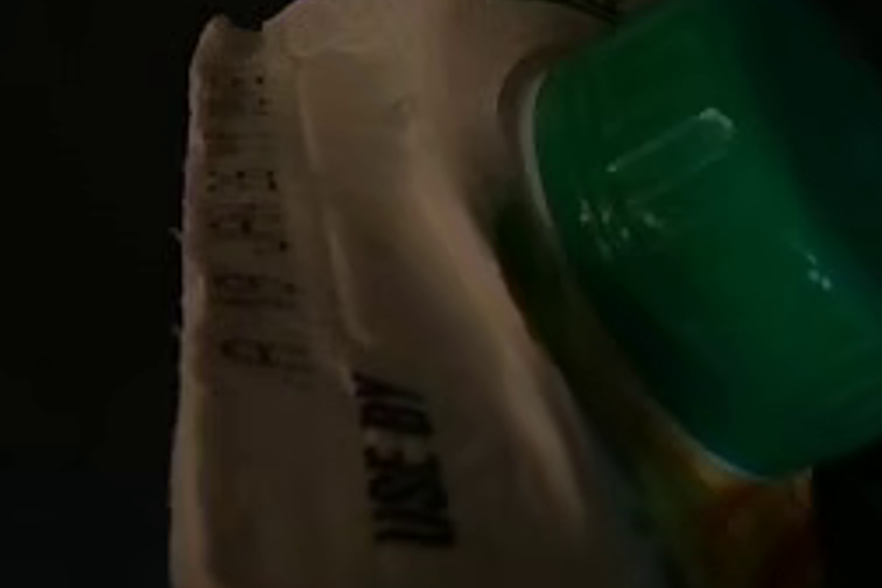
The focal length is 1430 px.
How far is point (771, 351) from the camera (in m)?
0.07
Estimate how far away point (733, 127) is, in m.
0.07
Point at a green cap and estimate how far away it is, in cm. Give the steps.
Position in the image: (761, 236)
Endpoints: (631, 17), (881, 434)
Size in pixels = sqrt((881 - 631)^2 + (434 - 17)^2) = 486 px
Real size: about 2.4 cm
Depth = focal length * real size / size in pixels = 1430 * 2.4 / 486 = 7.1 cm
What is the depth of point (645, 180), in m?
0.07
